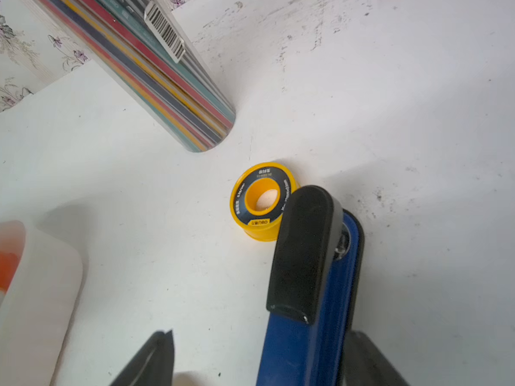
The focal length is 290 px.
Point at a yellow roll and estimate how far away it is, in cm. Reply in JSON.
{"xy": [265, 186], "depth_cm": 22.6}
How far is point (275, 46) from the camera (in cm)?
32.6
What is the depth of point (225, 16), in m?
0.41
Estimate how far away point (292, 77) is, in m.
0.29
